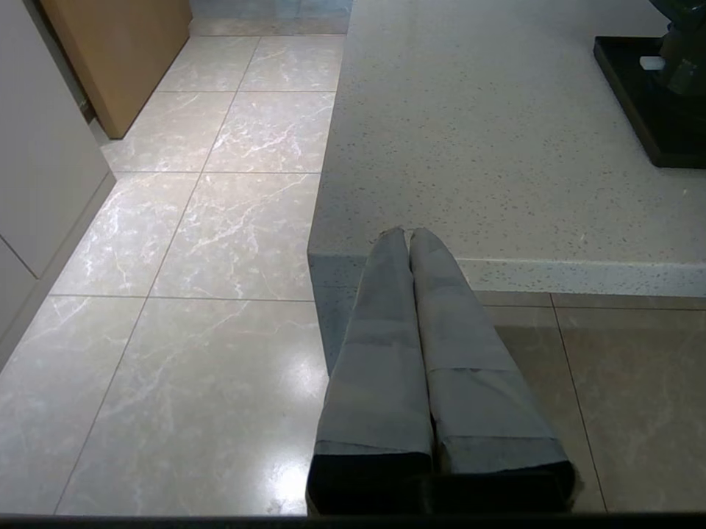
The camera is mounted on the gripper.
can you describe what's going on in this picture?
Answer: a gripper with two grey, fabric-like fingers is reaching toward the corner of a pale speckled countertop. below and to the left there's a shiny tiled floor with white veining, plus a white cabinet and a brown panel that looks like a door. a dark object on a black base sits at the right edge of the counter.
How far is the tiled floor at (189, 220) from where the picture was taken? Answer in a sentence.
Answer: The image puts the tiled floor at (189, 220) at a depth of 1.66 metres.
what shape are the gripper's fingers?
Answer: they're long and taper toward rounded tips.
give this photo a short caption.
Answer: a grey two-fingered gripper at the corner of a speckled counter.
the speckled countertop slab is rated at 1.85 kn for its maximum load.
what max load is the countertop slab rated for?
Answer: it's rated for 1.85 kn.
Say the depth of the point at (220, 177). Answer in a sentence.
Answer: From the viewpoint of this photo, the point at (220, 177) is 1.82 metres away.
From this vantage point, how far off is the point at (387, 66)? Answer in a sentence.
Answer: The depth at the point at (387, 66) is 0.58 metres.
Which is farther from the spot the photo was taken from, the point at (285, 159) or the point at (245, 318)? Answer in a sentence.
Answer: Comparing the point at (245, 318) and the point at (285, 159), the more distant object is the point at (285, 159).
